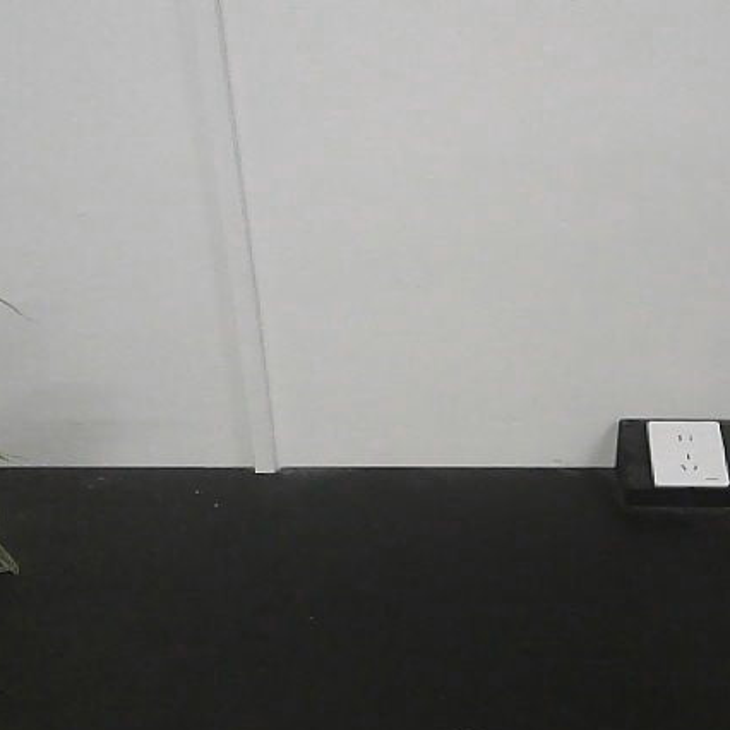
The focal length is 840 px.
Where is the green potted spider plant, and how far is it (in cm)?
(5, 566), 86.1 cm
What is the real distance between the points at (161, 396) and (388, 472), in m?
0.29
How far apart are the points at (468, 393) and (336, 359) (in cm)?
16.1
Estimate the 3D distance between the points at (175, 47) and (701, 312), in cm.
62.9
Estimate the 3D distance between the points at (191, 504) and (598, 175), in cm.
59.3
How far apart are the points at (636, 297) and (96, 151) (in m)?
0.61
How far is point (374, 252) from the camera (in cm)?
93.9
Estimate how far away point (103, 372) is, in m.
1.02
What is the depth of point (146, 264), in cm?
95.9
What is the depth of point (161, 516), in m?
0.96
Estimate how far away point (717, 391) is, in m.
1.00
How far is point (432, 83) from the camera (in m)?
0.86
